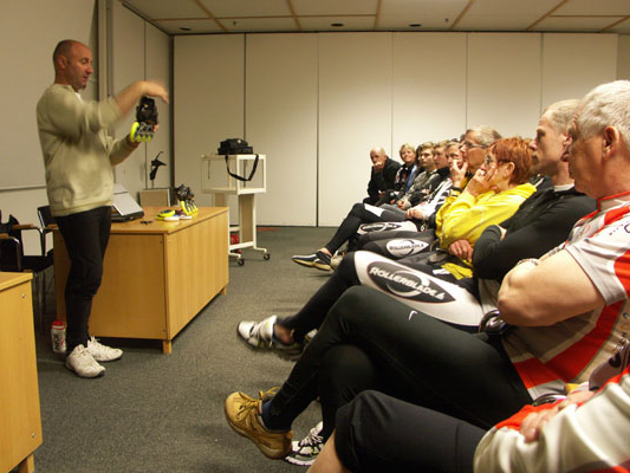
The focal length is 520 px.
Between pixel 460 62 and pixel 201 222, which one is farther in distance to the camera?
pixel 460 62

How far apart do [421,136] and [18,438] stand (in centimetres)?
685

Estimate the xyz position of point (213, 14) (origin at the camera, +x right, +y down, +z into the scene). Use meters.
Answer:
(-1.29, -2.81, 6.58)

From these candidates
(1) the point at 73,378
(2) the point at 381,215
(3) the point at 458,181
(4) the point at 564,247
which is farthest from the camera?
(2) the point at 381,215

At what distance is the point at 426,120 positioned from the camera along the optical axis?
7517 millimetres

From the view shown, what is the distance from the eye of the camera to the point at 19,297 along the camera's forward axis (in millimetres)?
1493

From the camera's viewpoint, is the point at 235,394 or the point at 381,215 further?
the point at 381,215

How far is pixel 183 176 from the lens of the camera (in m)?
7.73

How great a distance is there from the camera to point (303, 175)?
769 centimetres

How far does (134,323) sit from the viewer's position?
256 cm

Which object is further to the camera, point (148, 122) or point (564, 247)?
point (148, 122)

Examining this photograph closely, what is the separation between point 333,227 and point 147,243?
5333 mm

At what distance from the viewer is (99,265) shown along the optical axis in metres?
2.33

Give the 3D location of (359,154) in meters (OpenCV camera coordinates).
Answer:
(0.65, -1.19, 7.60)

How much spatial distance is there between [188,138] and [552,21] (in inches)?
206

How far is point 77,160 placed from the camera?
2.23 m

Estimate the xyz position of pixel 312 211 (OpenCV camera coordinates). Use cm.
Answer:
(-4, -38, 775)

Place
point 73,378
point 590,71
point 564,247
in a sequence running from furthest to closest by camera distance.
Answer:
point 590,71 > point 73,378 > point 564,247

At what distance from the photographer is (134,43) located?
643cm

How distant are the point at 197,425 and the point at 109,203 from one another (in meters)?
1.11

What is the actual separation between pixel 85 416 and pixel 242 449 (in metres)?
0.64

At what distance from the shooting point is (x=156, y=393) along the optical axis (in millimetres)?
2126

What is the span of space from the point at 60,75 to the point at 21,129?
2266 mm
